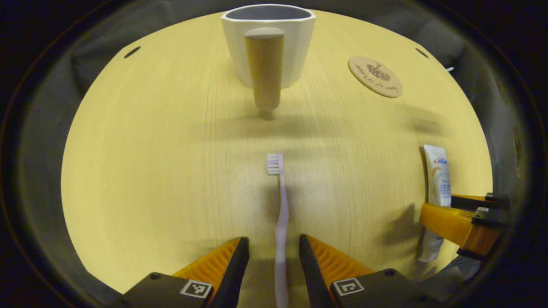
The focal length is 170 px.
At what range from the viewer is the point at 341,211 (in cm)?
14.1

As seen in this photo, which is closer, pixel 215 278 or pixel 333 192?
pixel 215 278

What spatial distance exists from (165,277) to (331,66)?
293 mm

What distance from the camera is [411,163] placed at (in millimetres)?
157

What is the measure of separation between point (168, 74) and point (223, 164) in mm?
190

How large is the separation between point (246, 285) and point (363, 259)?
125 millimetres

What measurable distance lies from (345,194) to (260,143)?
0.321 feet

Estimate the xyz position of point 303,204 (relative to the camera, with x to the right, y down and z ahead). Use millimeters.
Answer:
(27, 50, 143)

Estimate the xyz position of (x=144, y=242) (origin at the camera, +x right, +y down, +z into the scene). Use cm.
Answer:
(-14.8, 10.9, 12.2)

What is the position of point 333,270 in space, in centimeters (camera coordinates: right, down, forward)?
(3.7, 7.7, 7.3)

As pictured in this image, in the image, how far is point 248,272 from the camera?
120 mm

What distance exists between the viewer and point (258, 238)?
132 millimetres

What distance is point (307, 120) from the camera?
6.62 inches

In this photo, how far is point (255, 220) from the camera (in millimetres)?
137

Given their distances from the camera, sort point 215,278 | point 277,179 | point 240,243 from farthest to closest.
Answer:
1. point 277,179
2. point 240,243
3. point 215,278

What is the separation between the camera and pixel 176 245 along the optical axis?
125mm

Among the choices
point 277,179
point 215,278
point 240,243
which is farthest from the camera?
point 277,179

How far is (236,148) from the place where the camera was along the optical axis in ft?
0.514

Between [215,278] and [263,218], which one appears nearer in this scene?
[215,278]

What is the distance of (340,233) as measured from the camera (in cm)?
13.4

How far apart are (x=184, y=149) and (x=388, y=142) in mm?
225

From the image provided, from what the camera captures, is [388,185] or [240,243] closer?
[240,243]

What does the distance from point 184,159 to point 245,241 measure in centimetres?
10.8
